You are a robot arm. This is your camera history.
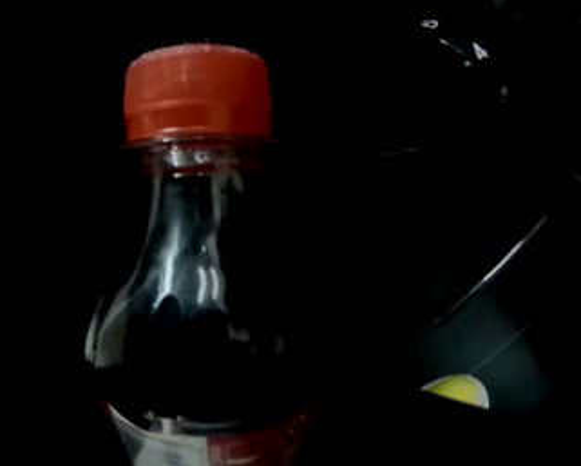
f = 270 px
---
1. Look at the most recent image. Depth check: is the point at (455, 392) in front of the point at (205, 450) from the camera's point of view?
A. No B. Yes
A
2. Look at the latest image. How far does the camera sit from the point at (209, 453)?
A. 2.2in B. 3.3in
A
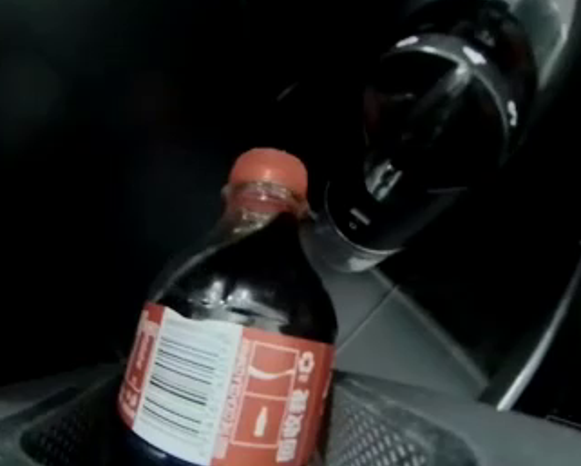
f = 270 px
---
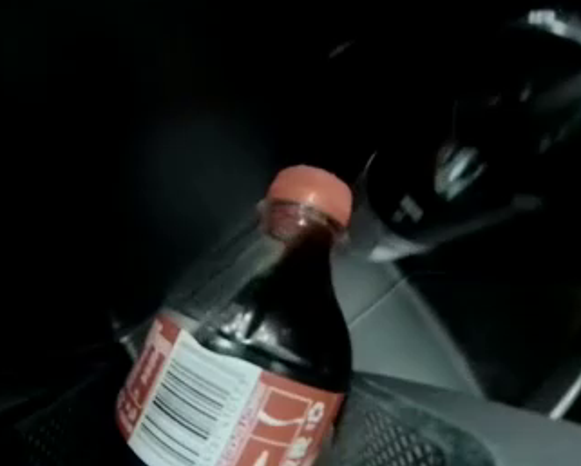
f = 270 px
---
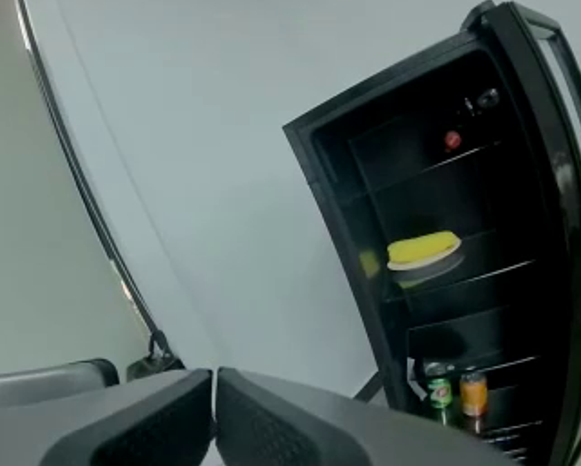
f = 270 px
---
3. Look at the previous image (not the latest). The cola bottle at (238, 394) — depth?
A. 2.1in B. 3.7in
A
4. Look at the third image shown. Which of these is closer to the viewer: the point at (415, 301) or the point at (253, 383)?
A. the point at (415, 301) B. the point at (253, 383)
B
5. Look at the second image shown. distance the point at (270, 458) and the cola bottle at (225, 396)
0.9in.
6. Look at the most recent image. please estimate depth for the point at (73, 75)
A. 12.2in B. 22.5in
B
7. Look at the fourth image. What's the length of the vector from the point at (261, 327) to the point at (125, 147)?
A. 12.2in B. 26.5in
B
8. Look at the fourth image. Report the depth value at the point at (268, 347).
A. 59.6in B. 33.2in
B
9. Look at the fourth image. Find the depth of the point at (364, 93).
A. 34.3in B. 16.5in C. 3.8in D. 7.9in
B
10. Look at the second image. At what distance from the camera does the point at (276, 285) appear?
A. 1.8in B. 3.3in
B
